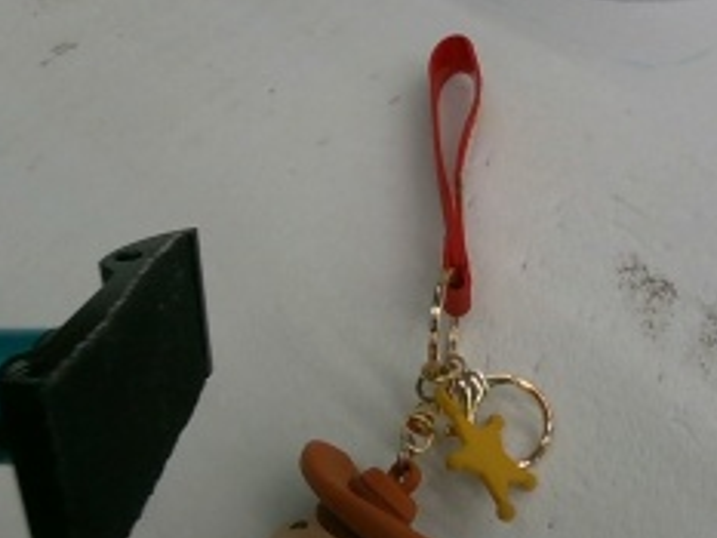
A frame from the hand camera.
(1) Can you tell how much farther the camera is from the red strap at x=450, y=161 than from the yellow star charm at x=484, y=459? Give it in mm. Roughly is fine. Digits only.
Solution: 64
(2) Can you tell how much farther the camera is from pixel x=672, y=139 than from pixel x=478, y=358? Give it in mm. Roughly is fine. Digits only.
Solution: 46
(3) Can you tell how much farther the camera is from pixel x=660, y=373 than from pixel x=109, y=342? Give it in mm. Roughly is fine. Digits only.
Solution: 102
